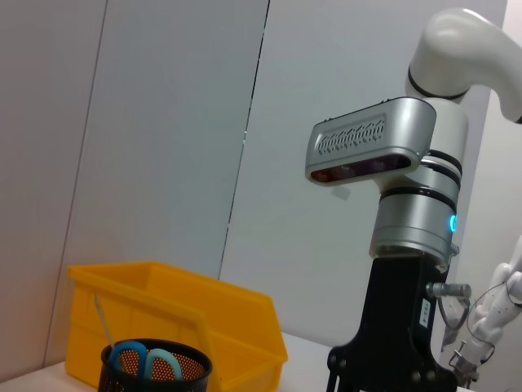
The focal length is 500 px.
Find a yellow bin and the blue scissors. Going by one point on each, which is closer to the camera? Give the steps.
Yellow bin: pixel (149, 300), depth ~ 49.6 cm
Blue scissors: pixel (145, 358), depth ~ 34.9 cm
Comparison: 34.9 < 49.6
Closer: blue scissors
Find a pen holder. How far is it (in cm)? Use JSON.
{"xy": [196, 365], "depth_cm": 40.6}
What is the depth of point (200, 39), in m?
0.749
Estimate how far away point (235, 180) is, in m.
0.941
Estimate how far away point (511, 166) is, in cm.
237.9
